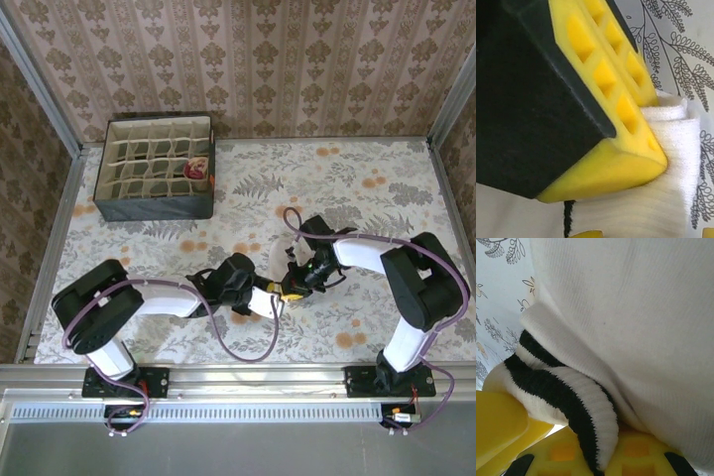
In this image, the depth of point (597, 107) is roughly 70mm.
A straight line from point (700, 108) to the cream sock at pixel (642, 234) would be 49mm long.
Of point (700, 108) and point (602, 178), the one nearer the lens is point (602, 178).
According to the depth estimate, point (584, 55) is 77mm from the camera.
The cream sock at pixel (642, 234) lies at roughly 93mm from the camera.
